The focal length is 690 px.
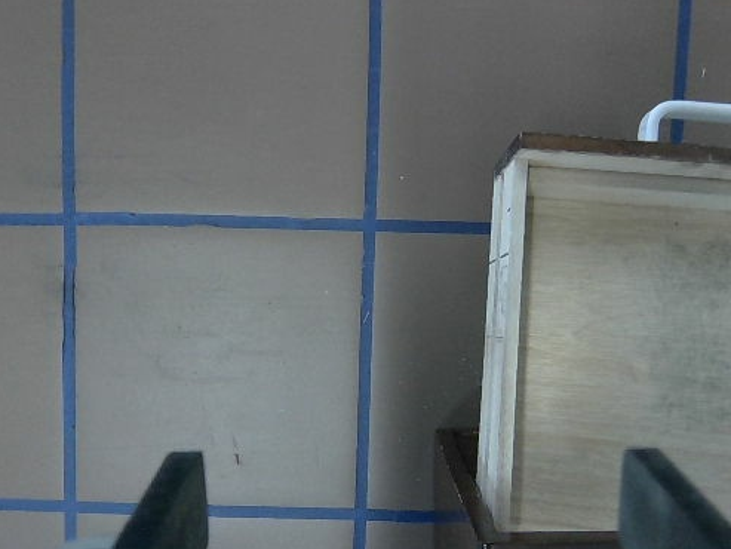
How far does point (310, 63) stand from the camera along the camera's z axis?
544 mm

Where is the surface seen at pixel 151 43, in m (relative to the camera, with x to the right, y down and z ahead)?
(-0.166, -0.179, 0.543)

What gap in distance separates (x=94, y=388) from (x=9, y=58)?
0.267 m

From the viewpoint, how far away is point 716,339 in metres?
0.441

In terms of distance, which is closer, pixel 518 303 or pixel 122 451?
pixel 518 303

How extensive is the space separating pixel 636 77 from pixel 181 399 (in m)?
0.442

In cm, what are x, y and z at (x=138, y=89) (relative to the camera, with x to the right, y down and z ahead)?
(-17.7, -14.4, 54.4)

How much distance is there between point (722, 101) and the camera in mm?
547

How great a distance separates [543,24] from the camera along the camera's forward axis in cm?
54.3

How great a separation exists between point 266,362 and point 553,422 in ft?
0.765

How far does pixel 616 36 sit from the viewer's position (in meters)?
0.544

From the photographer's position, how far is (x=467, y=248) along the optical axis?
21.75 inches

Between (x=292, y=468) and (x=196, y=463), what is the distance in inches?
17.32

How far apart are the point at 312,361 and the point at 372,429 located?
7.4 centimetres

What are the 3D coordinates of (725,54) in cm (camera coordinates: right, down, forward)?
(28.1, -17.2, 54.5)

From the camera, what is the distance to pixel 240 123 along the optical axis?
21.51 inches

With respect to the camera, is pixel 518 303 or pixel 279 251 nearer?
pixel 518 303

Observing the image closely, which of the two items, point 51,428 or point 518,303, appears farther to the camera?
point 51,428

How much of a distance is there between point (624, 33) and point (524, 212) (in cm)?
22.8

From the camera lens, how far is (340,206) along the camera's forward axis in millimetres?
550

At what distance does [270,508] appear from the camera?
0.562m
